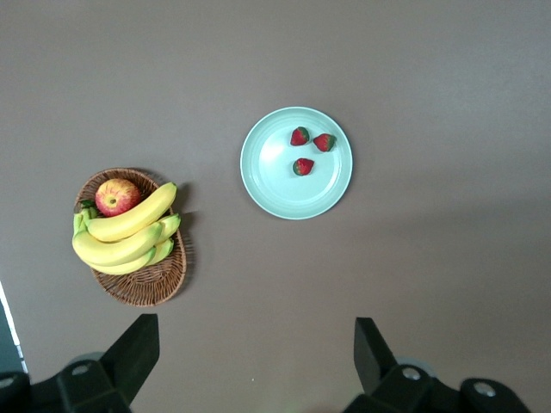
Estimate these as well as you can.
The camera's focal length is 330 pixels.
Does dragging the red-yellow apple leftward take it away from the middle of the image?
yes
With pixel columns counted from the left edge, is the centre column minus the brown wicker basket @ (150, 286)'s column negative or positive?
positive
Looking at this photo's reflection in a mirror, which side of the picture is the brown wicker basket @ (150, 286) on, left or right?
right
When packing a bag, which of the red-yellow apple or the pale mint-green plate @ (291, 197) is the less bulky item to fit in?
the red-yellow apple
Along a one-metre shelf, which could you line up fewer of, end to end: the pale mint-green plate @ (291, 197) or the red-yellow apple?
the pale mint-green plate
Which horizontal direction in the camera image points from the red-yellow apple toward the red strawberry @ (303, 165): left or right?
right
